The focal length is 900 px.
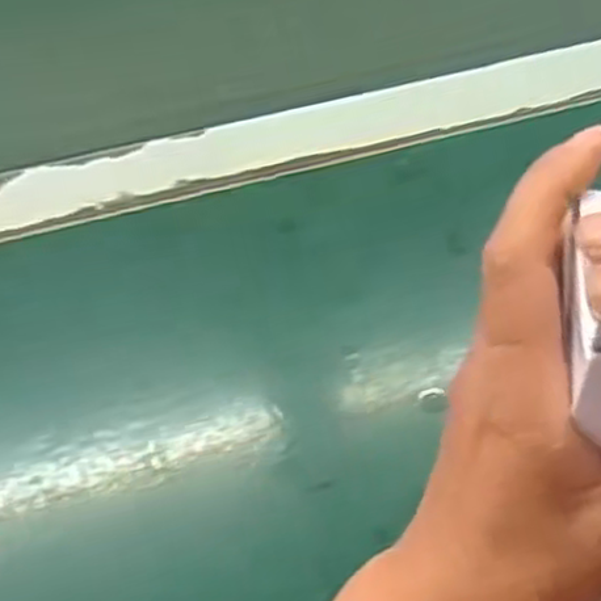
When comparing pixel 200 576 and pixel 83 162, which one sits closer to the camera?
pixel 200 576

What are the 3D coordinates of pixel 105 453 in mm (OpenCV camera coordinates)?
(-83, 67, 413)

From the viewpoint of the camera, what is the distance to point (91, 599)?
1.265 feet

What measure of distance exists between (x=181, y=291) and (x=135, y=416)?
0.063 m

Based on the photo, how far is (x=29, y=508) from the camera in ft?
1.327

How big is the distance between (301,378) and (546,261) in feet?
0.704

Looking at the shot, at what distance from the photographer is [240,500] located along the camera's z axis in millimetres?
393

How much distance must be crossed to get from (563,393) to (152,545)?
228 millimetres

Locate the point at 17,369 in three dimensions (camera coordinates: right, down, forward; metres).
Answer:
(-0.126, 0.032, 0.436)

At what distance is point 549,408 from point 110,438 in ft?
0.806

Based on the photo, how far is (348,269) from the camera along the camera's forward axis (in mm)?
450

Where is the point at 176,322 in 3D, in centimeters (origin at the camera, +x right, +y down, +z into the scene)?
(-5.6, 1.0, 44.0)

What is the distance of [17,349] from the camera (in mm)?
441

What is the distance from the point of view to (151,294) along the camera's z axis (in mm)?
446

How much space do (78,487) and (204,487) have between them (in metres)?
0.054

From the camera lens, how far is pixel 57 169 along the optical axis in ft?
1.618

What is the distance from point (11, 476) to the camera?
41.4 centimetres

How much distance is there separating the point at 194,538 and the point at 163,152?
20.8cm

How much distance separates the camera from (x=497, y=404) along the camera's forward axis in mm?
226
